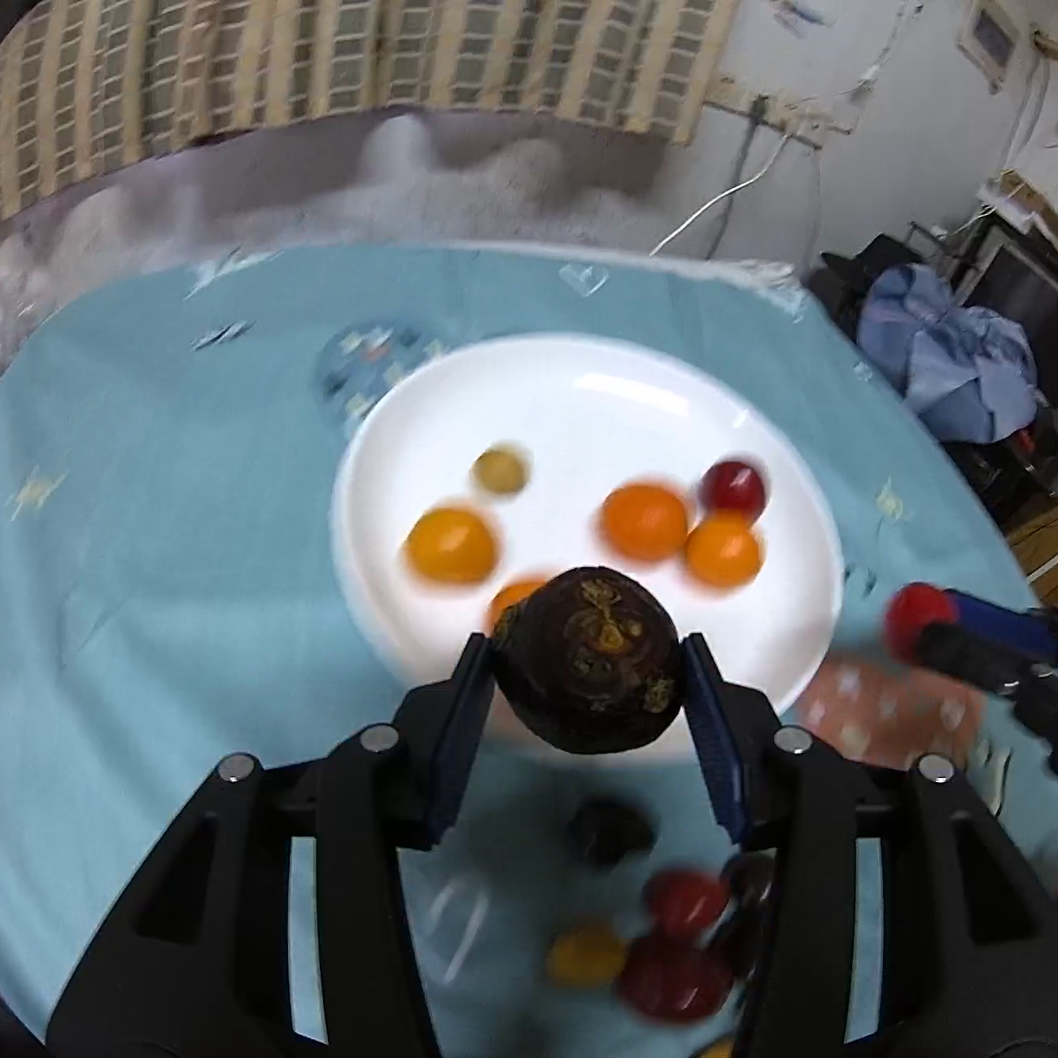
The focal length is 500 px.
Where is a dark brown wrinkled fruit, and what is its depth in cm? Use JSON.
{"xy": [586, 655], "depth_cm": 10.5}
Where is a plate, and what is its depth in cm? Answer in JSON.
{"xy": [600, 413], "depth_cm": 30.3}
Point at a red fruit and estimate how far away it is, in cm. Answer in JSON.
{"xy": [686, 902], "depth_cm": 14.1}
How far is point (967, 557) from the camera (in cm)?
30.6
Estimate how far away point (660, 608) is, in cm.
11.8
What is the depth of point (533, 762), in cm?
18.1
